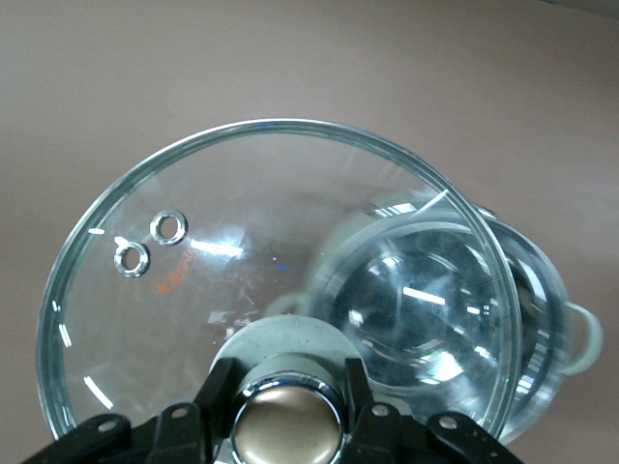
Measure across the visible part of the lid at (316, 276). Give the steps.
Real span ≈ 22.3 cm
Edges: (49, 278), (509, 276)
Span in the image = √((509 - 49)² + (278 - 276)²) = 460 px
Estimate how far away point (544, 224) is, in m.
0.448
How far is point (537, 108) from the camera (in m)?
0.430
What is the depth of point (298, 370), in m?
0.139
